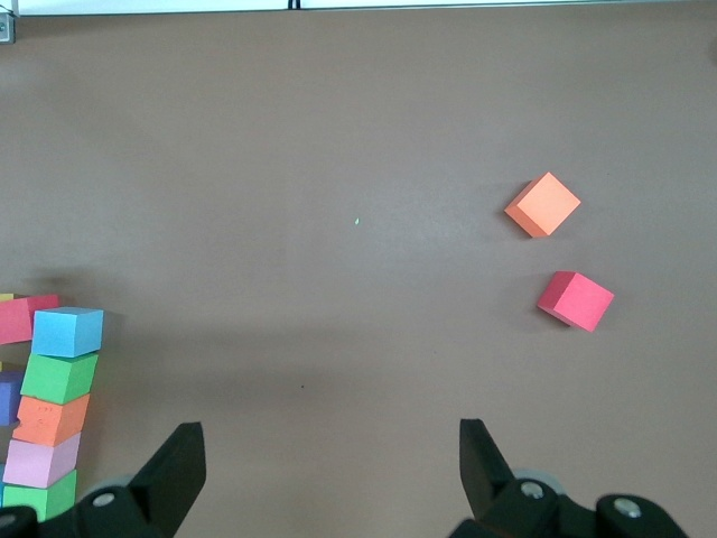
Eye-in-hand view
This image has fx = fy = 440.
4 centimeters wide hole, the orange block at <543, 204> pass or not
No.
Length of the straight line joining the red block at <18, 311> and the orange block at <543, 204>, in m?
0.717
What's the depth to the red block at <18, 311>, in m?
0.575
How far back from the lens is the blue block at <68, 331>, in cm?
58.8
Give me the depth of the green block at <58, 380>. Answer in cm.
58.5
